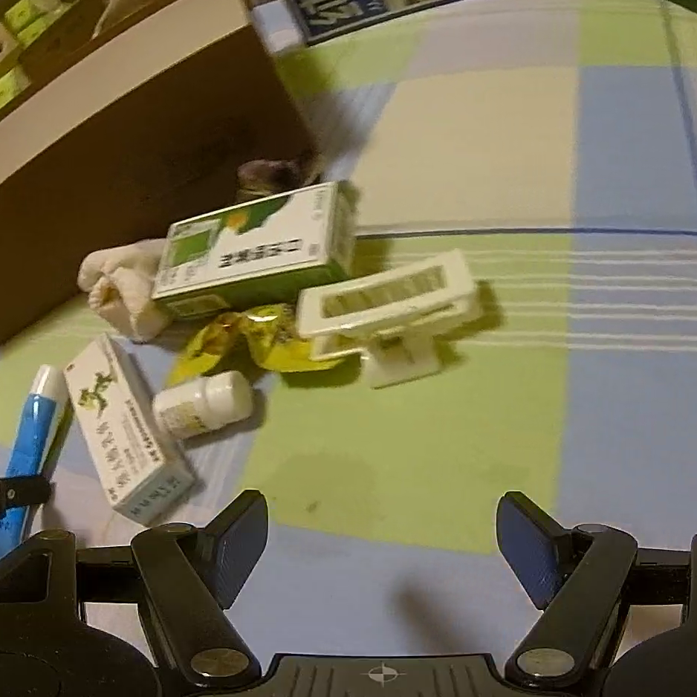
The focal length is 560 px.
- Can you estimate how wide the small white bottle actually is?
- Approximately 2.7 centimetres.
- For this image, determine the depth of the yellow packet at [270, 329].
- Approximately 29.0 centimetres.
